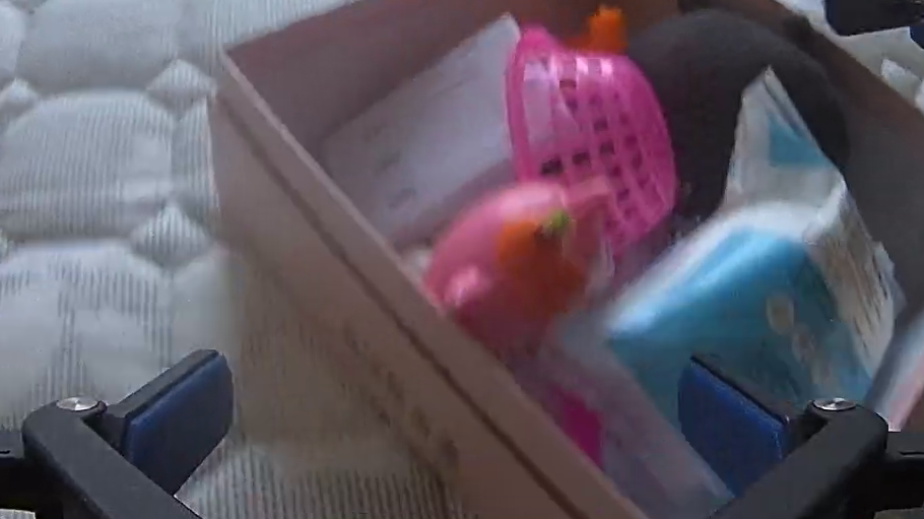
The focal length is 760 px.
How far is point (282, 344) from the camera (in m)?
0.213
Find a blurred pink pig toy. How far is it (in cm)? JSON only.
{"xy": [510, 258], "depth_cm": 15.7}
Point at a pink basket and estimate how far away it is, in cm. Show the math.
Position in the image: (592, 126)
Edges: (508, 58), (671, 212)
Span in pixels = √((671 - 508)² + (212 - 58)²) = 224 px
True span ≈ 6.4 cm
Distance = focal length × true span / span in pixels = 760 × 6.4 / 224 = 21.7 cm
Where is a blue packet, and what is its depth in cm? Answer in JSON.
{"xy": [754, 308], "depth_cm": 16.8}
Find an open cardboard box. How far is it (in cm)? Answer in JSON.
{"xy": [347, 277], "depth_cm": 18.1}
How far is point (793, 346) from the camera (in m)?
0.168
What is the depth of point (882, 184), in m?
0.250
